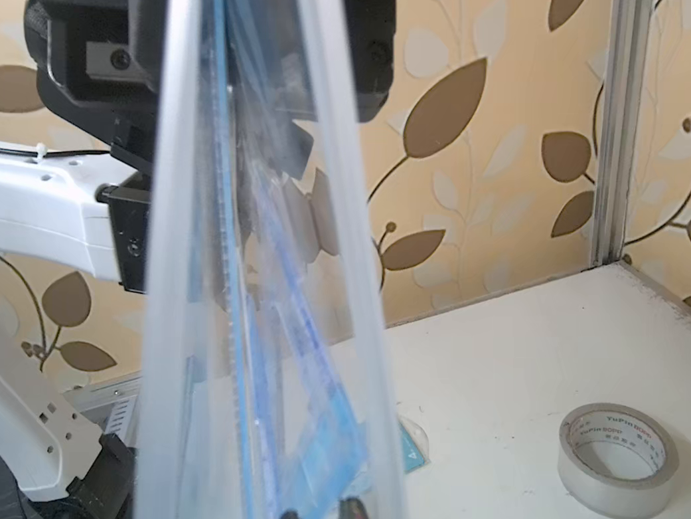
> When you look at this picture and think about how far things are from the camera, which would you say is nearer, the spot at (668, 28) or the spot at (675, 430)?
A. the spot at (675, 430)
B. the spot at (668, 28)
A.
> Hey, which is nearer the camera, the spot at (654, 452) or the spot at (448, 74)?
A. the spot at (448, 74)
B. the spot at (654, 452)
B.
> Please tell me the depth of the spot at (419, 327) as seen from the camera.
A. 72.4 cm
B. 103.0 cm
A.
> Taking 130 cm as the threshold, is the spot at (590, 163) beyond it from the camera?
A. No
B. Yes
A.
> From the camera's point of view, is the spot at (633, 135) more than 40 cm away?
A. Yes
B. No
A.
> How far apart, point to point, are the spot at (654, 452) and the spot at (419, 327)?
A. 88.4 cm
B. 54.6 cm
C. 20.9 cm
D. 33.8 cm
D.
